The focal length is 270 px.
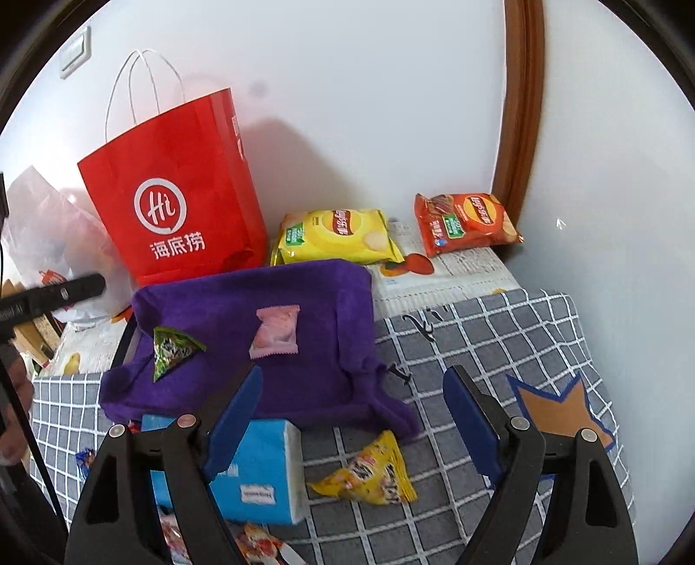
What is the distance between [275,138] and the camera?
359 mm

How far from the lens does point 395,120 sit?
14.59 inches

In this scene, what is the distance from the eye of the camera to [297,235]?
37.8 cm

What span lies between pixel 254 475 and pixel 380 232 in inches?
14.01

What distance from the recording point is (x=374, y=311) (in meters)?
0.333

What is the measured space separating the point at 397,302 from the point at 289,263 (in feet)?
0.525

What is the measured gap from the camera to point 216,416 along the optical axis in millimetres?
70

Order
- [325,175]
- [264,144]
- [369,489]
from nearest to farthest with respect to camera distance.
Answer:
[369,489], [264,144], [325,175]

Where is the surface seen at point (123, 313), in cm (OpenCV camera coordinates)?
(-41.2, 3.1, 34.8)

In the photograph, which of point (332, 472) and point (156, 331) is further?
point (156, 331)

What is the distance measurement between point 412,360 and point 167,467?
0.860 ft

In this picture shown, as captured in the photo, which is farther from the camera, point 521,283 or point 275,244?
point 521,283

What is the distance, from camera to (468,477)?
189 mm

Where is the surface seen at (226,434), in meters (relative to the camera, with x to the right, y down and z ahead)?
(-0.040, 0.044, 0.070)

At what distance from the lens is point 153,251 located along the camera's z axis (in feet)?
1.020

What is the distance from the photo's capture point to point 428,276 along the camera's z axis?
383 millimetres

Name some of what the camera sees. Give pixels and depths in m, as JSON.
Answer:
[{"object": "blue box", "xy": [261, 470], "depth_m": 0.160}, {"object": "checked cover", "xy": [478, 330], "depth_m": 0.303}, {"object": "pink sweet", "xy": [277, 333], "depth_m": 0.290}, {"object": "red bag", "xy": [174, 191], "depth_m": 0.259}, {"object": "yellow packet", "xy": [369, 474], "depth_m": 0.166}]

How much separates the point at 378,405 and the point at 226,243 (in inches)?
10.90
